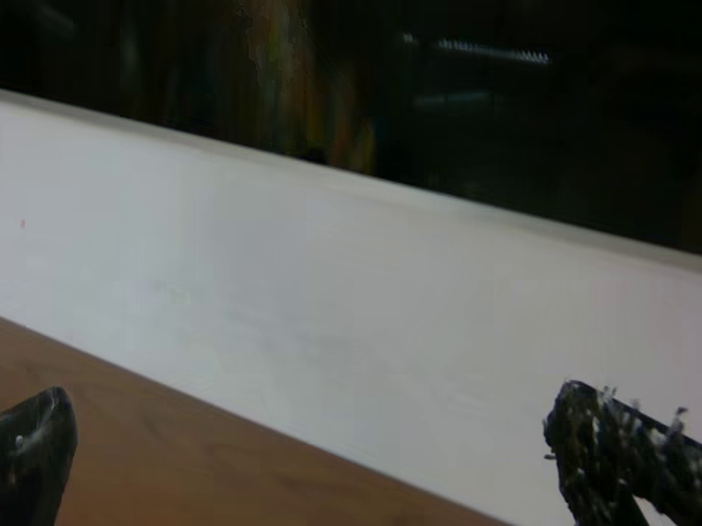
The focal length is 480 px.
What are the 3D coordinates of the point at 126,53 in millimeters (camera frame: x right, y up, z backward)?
(-375, 352, -754)

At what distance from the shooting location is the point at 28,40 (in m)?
0.789

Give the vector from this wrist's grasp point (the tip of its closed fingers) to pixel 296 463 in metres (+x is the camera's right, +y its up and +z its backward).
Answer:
(-0.059, -0.215, -0.491)

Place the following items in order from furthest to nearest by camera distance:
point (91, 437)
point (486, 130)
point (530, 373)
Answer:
point (486, 130) → point (530, 373) → point (91, 437)

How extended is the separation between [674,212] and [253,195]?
0.541 metres

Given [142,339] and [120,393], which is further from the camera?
[142,339]

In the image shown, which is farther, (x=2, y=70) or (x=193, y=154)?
(x=2, y=70)

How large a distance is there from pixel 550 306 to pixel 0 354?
737mm

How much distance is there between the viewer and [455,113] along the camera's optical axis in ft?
2.196

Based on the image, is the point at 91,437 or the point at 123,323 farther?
the point at 123,323

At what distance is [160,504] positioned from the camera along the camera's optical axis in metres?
0.439

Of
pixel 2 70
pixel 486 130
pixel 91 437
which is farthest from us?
pixel 2 70

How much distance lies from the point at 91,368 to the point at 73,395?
0.290ft

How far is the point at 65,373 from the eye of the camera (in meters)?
0.625

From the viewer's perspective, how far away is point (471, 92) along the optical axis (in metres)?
0.665

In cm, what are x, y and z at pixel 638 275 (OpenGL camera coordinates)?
(32.9, -1.4, -58.0)

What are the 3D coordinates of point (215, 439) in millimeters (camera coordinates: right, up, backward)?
(-170, -221, -580)

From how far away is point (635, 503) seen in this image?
72mm

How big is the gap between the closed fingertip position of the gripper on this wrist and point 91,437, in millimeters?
524

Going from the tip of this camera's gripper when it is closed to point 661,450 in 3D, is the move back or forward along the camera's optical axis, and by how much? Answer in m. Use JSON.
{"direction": "back", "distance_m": 0.022}

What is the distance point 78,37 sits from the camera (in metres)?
0.770

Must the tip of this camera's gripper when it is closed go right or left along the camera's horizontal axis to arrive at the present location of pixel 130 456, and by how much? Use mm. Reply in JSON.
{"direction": "left", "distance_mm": 231}

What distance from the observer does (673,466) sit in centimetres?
7.0

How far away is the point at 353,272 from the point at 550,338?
25.4 cm

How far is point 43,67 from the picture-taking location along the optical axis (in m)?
0.786

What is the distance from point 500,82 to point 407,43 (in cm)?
14.0

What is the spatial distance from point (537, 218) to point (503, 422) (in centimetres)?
25.7
